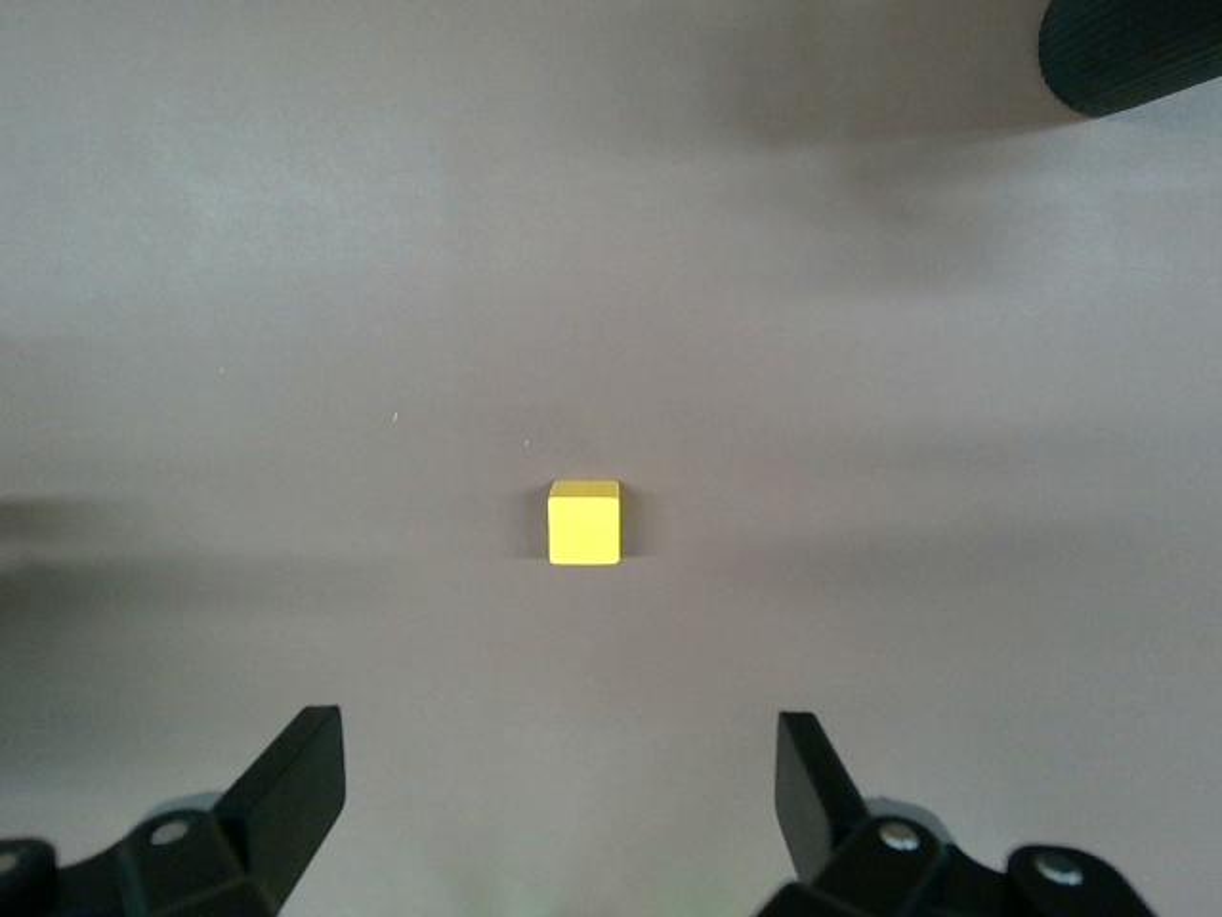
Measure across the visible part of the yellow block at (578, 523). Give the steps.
Real span: about 4.9 cm
Edge pixels: (548, 523), (619, 523)
Span in pixels = 619 - 548 = 71 px
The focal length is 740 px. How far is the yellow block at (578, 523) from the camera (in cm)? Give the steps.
Depth = focal length * real span / span in pixels = 740 * 4.9 / 71 = 51.1 cm
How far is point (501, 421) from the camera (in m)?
0.550
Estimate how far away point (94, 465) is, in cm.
55.8
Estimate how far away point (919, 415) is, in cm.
54.7
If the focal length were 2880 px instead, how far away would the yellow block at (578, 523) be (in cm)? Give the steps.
Depth = focal length * real span / span in pixels = 2880 * 4.9 / 71 = 198.8 cm
